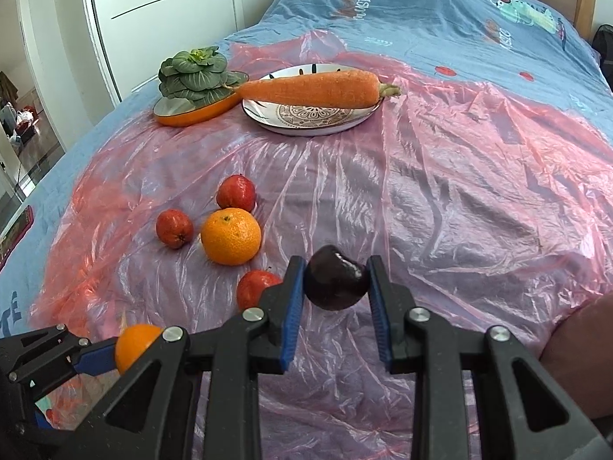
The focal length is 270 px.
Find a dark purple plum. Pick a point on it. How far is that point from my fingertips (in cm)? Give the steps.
Where the fingertips would meet: at (336, 268), depth ≈ 12.9 cm
Dark purple plum: at (337, 282), depth ≈ 10.5 cm
Forward = object depth - fingertip depth = 10.5 - 12.9 = -2.4 cm
Right of the fingertips ≈ 0.0 cm
Down from the fingertips ≈ 0.0 cm
Straight-line distance = √(forward² + right² + down²) = √((-2.4)² + 0.0² + 0.0²) = 2.4 cm
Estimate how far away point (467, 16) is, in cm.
69.3
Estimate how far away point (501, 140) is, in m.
0.275
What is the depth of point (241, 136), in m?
0.293
